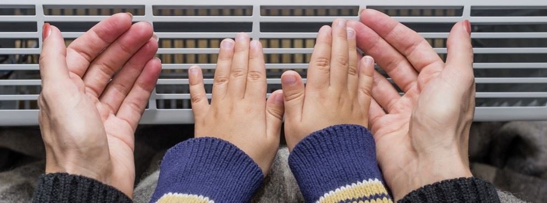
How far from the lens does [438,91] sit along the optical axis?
57 cm

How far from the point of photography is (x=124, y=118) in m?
0.63

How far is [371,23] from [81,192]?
0.40 meters

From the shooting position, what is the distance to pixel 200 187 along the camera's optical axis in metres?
0.57

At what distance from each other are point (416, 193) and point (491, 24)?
0.82ft

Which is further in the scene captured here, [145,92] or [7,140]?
[7,140]

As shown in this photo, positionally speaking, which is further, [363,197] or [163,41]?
[163,41]

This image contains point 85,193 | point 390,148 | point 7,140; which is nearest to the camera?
point 85,193

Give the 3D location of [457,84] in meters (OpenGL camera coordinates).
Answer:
(0.22, 0.02, -0.56)

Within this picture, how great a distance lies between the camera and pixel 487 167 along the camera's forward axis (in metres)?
0.82

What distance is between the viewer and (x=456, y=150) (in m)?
0.57

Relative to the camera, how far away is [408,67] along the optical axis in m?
0.63

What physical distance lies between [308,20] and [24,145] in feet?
1.68

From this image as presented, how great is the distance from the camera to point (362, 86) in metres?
0.61

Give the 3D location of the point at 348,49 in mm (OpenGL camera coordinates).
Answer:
(94, 66, -594)

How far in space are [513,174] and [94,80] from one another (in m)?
0.68

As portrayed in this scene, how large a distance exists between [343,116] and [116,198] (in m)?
0.29

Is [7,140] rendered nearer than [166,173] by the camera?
No

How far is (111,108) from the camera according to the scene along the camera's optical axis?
2.11 feet

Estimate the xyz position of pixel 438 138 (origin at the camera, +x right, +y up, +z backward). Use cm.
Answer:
(20, -4, -57)

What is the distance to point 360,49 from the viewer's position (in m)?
0.63

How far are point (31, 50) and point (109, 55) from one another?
0.29 feet

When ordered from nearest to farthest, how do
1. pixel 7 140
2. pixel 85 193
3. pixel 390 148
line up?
1. pixel 85 193
2. pixel 390 148
3. pixel 7 140
